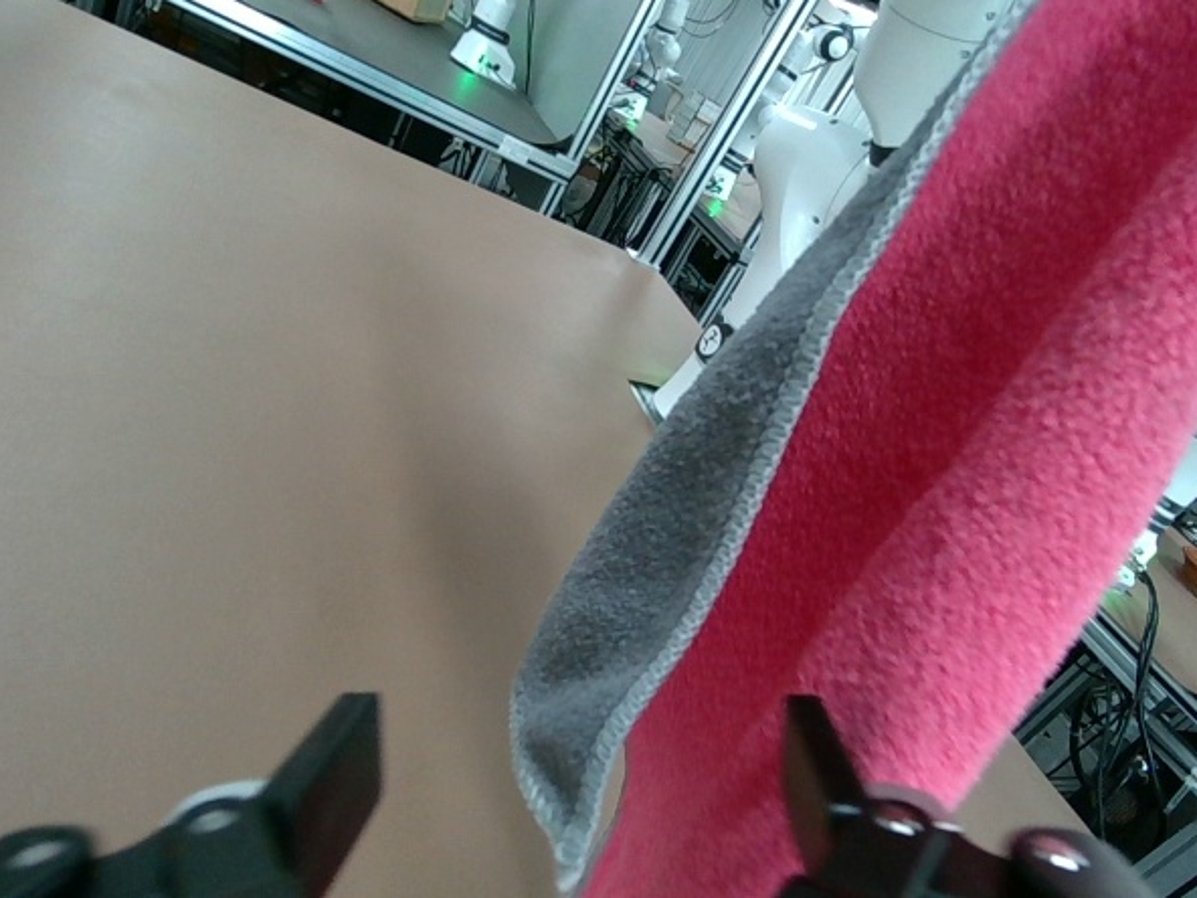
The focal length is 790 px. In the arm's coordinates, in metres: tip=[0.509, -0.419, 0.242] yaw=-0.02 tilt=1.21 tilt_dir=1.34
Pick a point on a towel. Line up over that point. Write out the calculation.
Towel: pixel (894, 498)
Going straight down, the gripper lands at: (561, 748)
Gap right in the image ~ 0.036 m
Gap up in the image ~ 0.018 m
Image right, in the arm's axes = (cos(yaw), sin(yaw)) = (cos(-0.02), sin(-0.02)) = (1.000, -0.020)
Image up, in the arm's axes = (-sin(yaw), cos(yaw)) = (0.020, 1.000)
Move = gap right * image right + gap up * image up = 0.036 * (1.000, -0.020) + 0.018 * (0.020, 1.000) = (0.036, 0.017) m
Target = tip + move = (0.509, -0.419) + (0.036, 0.017) = (0.545, -0.402) m
Length of the move = sqrt(0.036**2 + 0.017**2) = 0.040 m
Already lined up (within 0.02 m)? 0.040 >= 0.02, so no
